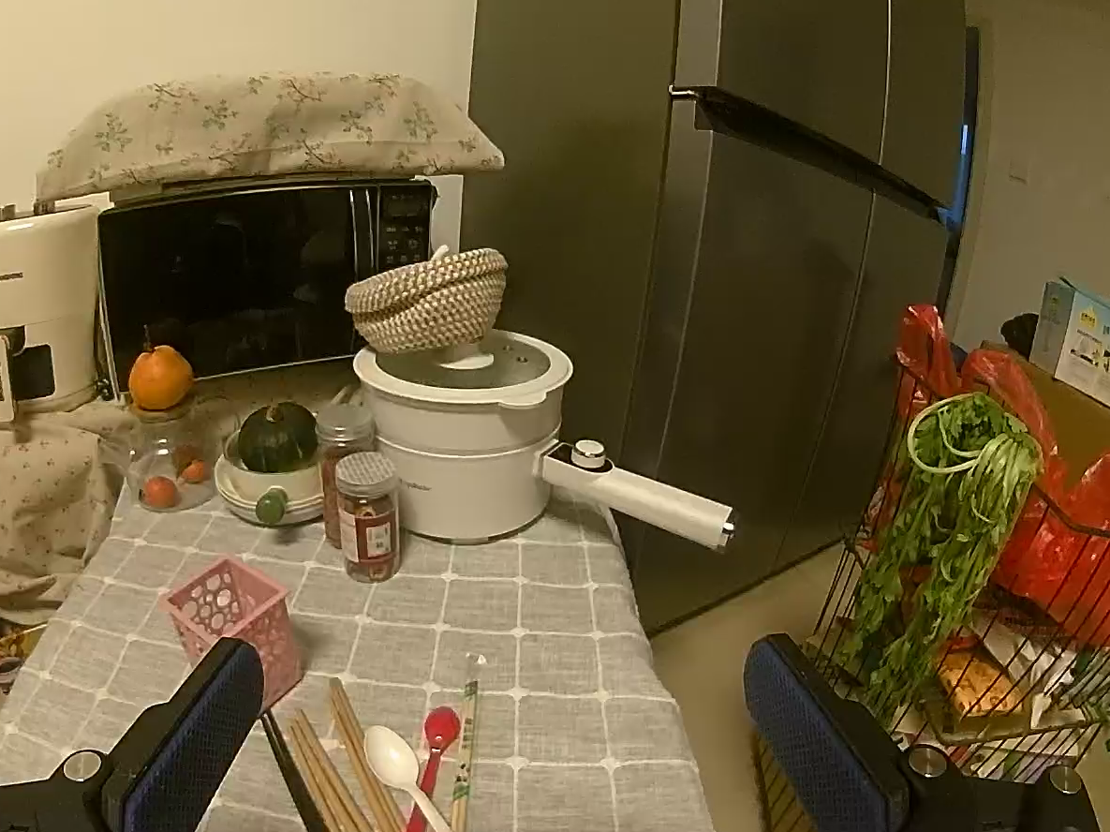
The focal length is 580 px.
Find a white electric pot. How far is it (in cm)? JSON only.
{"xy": [468, 420], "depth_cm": 53.2}
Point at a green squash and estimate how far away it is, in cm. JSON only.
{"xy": [276, 440], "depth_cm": 60.1}
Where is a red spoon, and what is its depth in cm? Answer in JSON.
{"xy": [443, 724], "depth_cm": 41.1}
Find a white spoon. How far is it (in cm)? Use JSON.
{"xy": [391, 758], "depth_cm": 36.8}
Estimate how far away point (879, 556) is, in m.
0.348
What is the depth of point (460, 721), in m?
0.420
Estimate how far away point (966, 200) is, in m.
1.886
